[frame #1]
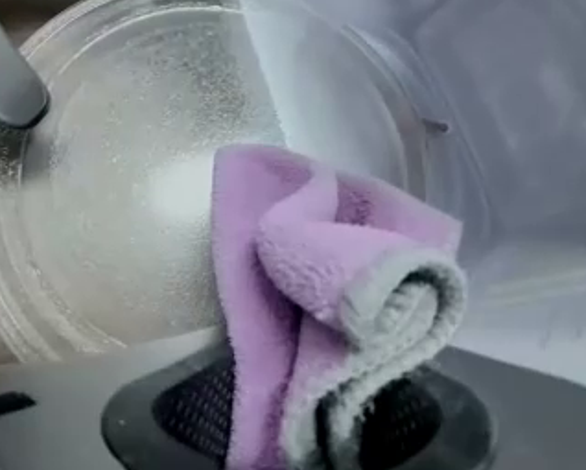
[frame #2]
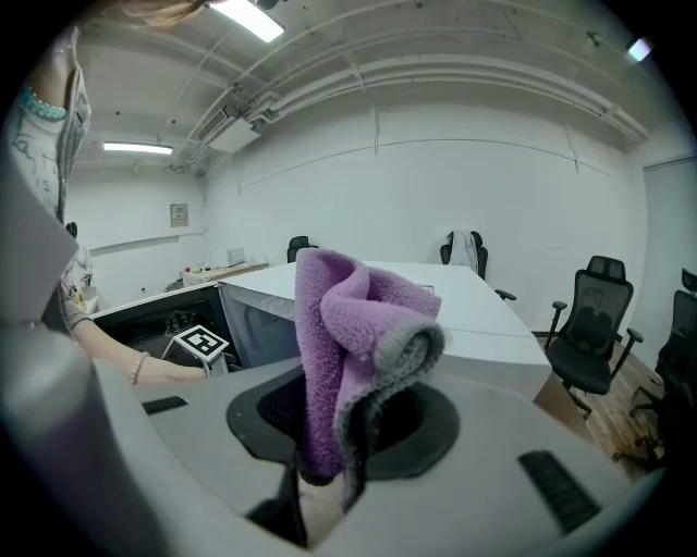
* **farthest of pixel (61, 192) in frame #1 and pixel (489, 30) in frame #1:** Pixel (489, 30) in frame #1.
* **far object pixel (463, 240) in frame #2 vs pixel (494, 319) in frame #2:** Pixel (463, 240) in frame #2.
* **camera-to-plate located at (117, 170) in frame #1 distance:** 12.8 centimeters.
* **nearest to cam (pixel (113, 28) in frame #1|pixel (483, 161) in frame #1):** Pixel (113, 28) in frame #1.
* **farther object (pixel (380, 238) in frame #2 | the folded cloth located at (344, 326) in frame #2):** Pixel (380, 238) in frame #2.
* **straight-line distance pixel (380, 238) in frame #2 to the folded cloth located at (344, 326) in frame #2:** 189.1 centimeters.
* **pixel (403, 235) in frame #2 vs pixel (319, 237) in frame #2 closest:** Pixel (403, 235) in frame #2.
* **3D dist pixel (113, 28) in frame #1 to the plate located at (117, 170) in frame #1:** 8.2 centimeters.
